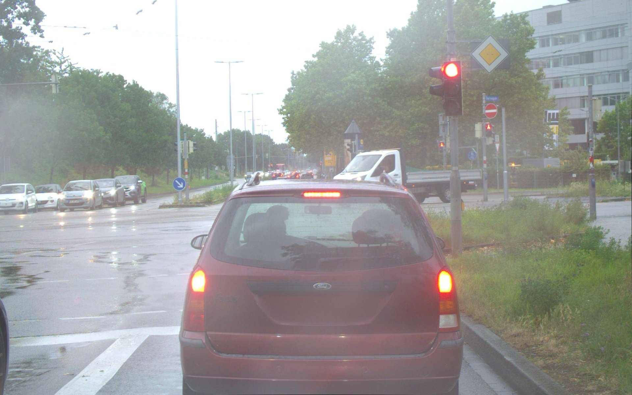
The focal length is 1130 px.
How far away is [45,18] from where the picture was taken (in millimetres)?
65541

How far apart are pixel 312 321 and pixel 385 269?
1.60ft

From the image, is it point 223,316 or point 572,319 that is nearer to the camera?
point 223,316

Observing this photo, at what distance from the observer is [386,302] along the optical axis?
6.12m

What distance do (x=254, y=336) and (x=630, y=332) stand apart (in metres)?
4.23

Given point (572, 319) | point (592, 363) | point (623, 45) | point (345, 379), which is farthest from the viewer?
point (572, 319)

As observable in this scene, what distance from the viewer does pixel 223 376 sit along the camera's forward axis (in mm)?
6024

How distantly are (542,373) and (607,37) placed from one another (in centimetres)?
237

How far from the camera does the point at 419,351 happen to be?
609 centimetres

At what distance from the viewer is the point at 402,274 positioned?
6.07 m

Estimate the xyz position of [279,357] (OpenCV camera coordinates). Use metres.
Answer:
(-0.18, 0.88, 6.07)

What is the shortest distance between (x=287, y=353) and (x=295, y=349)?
5 cm

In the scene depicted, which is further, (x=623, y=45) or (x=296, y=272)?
(x=623, y=45)

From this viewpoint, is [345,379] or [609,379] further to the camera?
[609,379]

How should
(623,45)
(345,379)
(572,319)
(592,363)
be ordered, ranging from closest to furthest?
1. (345,379)
2. (623,45)
3. (592,363)
4. (572,319)

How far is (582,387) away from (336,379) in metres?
2.18

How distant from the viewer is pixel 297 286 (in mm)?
6088

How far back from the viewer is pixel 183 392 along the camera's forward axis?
611cm

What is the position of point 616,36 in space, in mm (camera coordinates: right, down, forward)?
(1889, -974, 7057)

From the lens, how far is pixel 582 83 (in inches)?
276

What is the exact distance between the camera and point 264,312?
609 centimetres

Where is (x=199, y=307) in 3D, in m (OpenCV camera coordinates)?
(-0.62, 0.62, 6.15)

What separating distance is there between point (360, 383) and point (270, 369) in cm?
49
